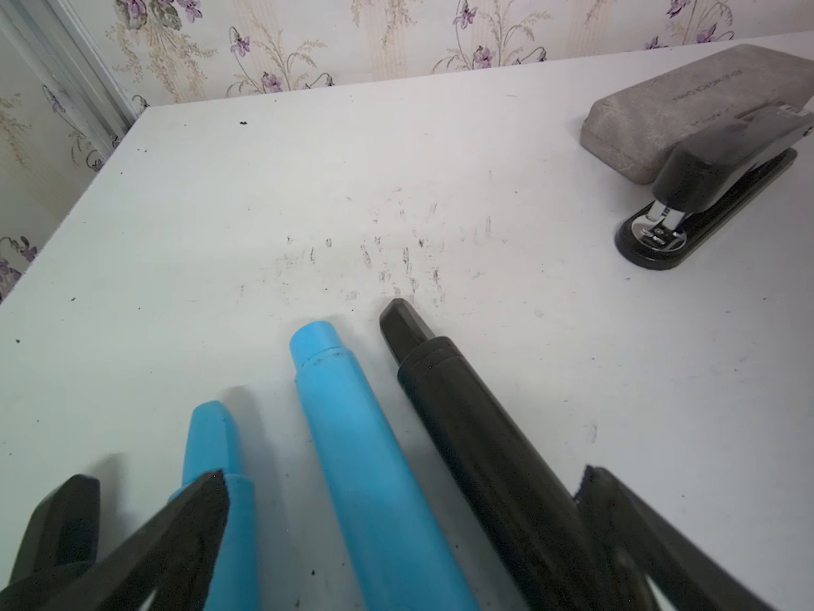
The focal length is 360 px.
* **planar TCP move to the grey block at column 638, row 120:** 15.6 cm to the right; 7.0 cm up
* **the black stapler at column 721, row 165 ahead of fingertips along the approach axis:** 11.1 cm
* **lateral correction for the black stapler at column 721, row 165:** Right
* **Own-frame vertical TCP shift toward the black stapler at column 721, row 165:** Up
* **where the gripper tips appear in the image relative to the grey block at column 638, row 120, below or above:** Below
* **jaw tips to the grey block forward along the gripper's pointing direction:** 19.8 cm
